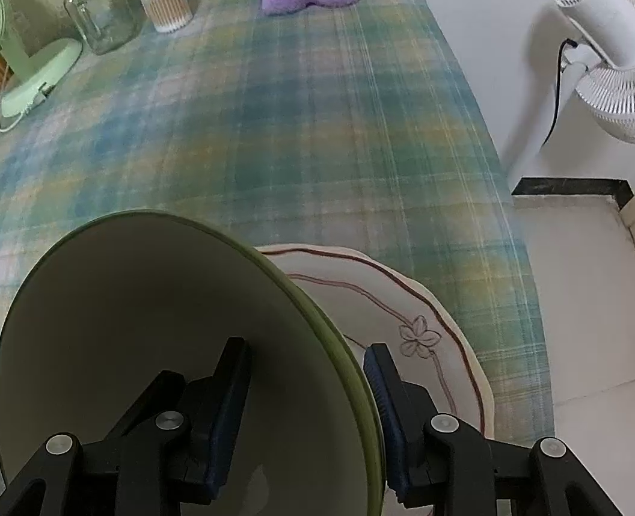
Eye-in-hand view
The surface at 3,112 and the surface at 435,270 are 25.5 inches apart.
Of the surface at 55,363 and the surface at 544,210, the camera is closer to the surface at 55,363.
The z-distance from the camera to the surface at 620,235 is 37.6 inches.
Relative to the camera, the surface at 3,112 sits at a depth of 15.7 inches.
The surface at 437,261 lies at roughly 9.1 inches from the camera.
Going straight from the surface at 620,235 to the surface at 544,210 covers 12.9 inches.
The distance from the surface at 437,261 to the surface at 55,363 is 8.5 inches.
